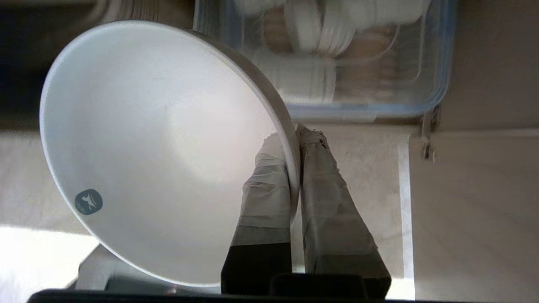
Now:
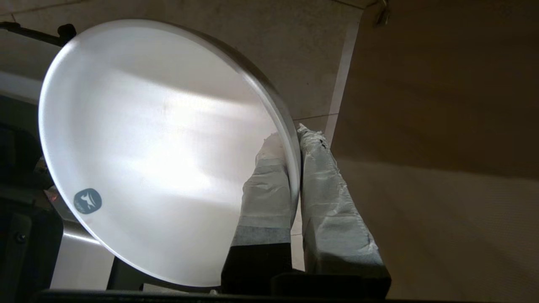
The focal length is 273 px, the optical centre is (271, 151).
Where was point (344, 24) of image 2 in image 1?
[393, 147]
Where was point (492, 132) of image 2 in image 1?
out of view
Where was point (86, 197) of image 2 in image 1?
moved
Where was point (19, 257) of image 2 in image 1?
out of view
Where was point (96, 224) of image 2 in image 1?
moved
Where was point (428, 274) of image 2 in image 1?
out of view
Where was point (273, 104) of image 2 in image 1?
moved
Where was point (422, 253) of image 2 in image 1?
out of view
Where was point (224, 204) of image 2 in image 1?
out of view
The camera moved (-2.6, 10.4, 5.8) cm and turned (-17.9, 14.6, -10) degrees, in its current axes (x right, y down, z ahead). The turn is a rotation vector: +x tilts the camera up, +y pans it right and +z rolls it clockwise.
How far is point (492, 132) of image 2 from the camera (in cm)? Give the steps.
Match in image 1: out of view, so can't triangulate
Depth by eye ≈ 18.8 cm
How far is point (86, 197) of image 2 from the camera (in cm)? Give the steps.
Match in image 1: it moved, so can't triangulate
Depth by eye ≈ 13.0 cm
